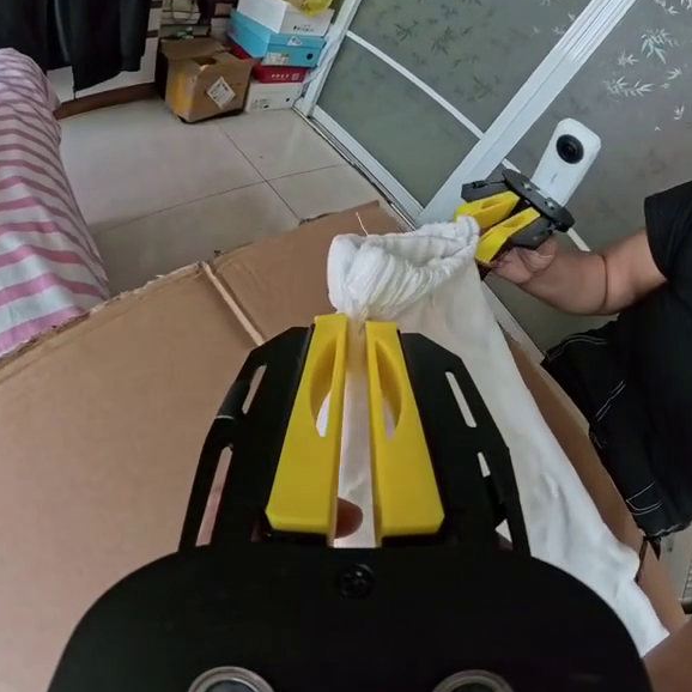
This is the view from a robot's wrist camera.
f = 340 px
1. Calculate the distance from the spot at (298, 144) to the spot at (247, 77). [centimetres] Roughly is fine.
Roughly 53 centimetres in a straight line.
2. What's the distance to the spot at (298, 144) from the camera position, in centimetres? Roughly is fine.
184 centimetres from the camera.
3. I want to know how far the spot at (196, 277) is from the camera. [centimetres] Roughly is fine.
That's 32 centimetres.
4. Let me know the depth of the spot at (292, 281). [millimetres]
It's about 368 millimetres away.
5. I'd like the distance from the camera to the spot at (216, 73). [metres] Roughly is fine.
Looks like 1.34 metres.
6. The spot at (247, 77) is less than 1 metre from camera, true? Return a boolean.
False
